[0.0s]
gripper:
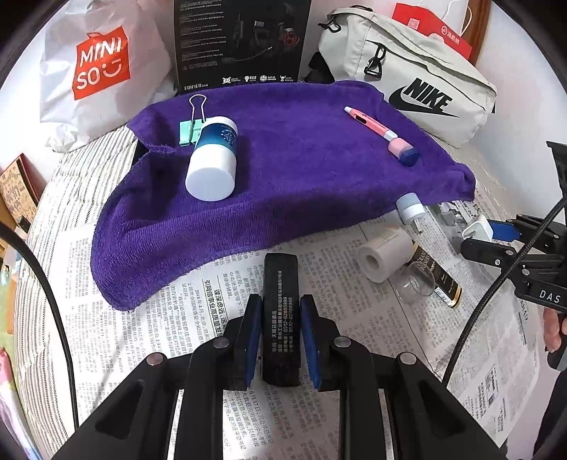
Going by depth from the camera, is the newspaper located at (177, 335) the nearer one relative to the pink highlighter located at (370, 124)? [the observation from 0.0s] yes
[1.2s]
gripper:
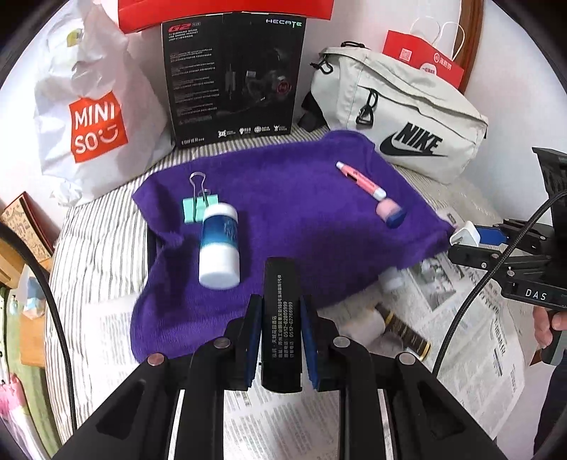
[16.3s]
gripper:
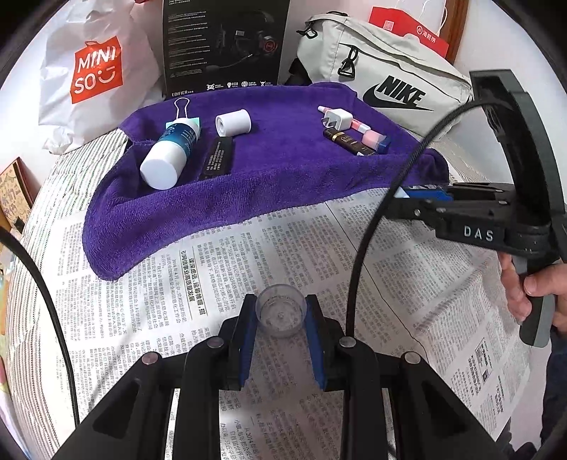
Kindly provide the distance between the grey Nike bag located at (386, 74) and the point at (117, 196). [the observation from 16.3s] approximately 0.423 metres
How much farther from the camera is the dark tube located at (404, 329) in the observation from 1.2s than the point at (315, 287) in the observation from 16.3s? 0.037 metres
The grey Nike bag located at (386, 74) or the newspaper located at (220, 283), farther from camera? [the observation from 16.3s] the grey Nike bag
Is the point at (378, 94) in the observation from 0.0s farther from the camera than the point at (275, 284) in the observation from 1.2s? yes
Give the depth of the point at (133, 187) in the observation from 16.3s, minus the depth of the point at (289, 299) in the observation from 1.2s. 0.022 metres
